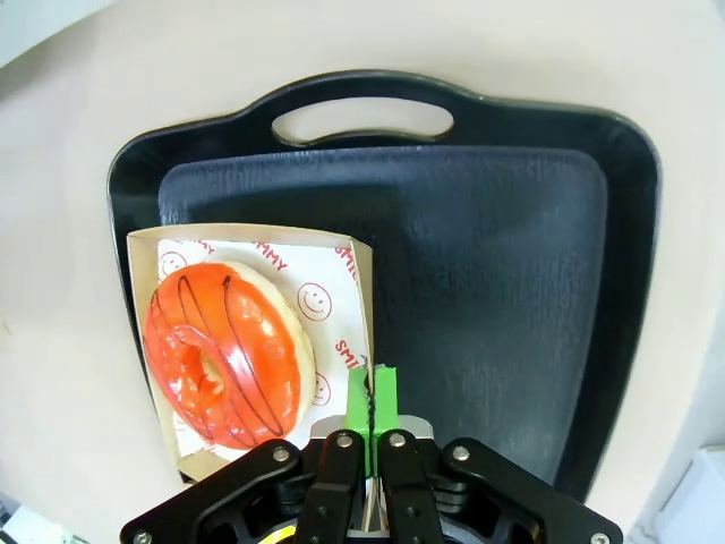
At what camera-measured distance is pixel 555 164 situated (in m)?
0.182

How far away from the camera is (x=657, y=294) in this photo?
19.5cm

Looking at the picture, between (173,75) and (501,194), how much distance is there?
0.617ft

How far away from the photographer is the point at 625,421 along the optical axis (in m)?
0.224

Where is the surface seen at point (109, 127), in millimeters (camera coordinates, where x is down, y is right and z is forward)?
(-95, -160, 207)

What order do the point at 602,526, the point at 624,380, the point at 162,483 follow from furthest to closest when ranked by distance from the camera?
the point at 162,483
the point at 624,380
the point at 602,526

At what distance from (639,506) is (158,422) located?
0.396m

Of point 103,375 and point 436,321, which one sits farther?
point 103,375

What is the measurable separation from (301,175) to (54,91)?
7.83 inches

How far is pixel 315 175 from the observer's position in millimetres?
200

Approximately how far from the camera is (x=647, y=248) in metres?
0.165

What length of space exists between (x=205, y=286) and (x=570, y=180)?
17.3 cm

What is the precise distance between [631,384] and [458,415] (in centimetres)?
11.4

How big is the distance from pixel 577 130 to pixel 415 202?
8.6cm

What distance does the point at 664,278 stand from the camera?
19.1cm

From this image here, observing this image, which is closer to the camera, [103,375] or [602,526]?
[602,526]

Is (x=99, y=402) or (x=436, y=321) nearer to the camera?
(x=436, y=321)

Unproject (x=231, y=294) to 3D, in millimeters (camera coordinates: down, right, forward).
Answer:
(5, -49, 143)

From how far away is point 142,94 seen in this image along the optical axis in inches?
7.79

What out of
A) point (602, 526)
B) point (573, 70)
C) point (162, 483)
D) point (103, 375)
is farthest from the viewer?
point (162, 483)

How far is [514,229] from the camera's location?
19.5 centimetres

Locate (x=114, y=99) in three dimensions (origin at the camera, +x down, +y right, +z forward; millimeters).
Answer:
(-111, -154, 201)

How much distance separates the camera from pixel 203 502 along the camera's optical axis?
7.7cm
